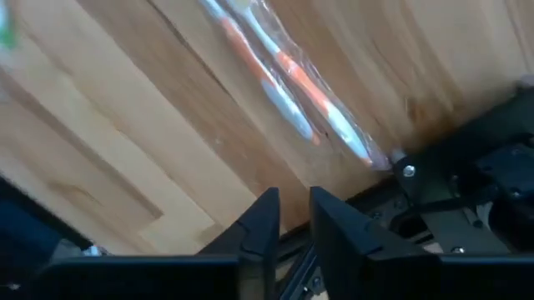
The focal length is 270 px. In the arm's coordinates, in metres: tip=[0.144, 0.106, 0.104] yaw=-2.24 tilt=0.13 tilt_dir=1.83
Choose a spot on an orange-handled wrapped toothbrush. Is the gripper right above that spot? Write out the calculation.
Orange-handled wrapped toothbrush: at (299, 77)
Going straight down, the gripper lands at: (297, 108)
Offset right in the image ~ 0.001 m
Offset up in the image ~ 0.025 m
Image right, in the arm's axes = (cos(yaw), sin(yaw)) = (cos(-2.24), sin(-2.24)) = (-0.620, -0.784)
Image up, in the arm's axes = (-sin(yaw), cos(yaw)) = (0.784, -0.620)
Move = offset right * image right + offset up * image up = 0.001 * (-0.620, -0.784) + 0.025 * (0.784, -0.620) = (0.019, -0.016) m
Target = tip + move = (0.144, 0.106) + (0.019, -0.016) = (0.163, 0.090) m
Length of the move = sqrt(0.019**2 + (-0.016)**2) = 0.025 m
Lined up (within 0.02 m)? 0.025 >= 0.02, so no
